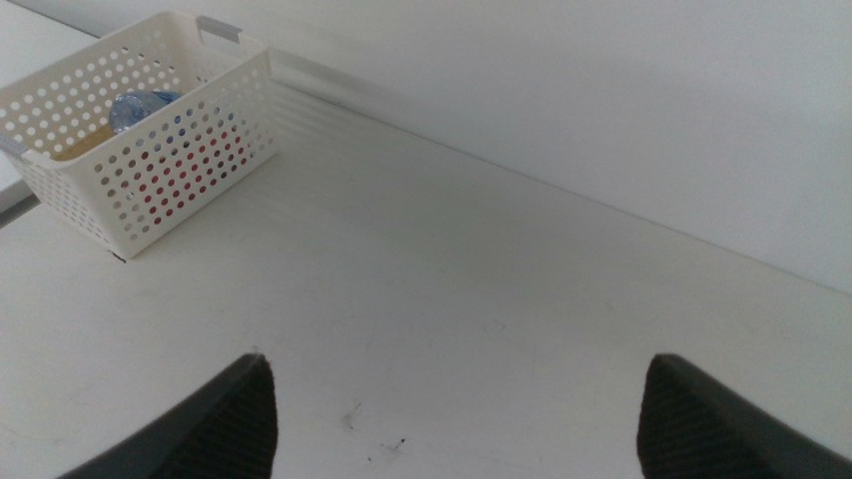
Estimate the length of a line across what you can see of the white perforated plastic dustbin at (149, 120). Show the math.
Actual size: about 21.5 cm
Edges: (95, 44), (208, 201)
Size in the image = sqrt((208 - 95)^2 + (201 - 44)^2) = 193 px
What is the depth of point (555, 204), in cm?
70.0
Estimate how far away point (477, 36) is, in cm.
65.5
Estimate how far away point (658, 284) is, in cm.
61.6
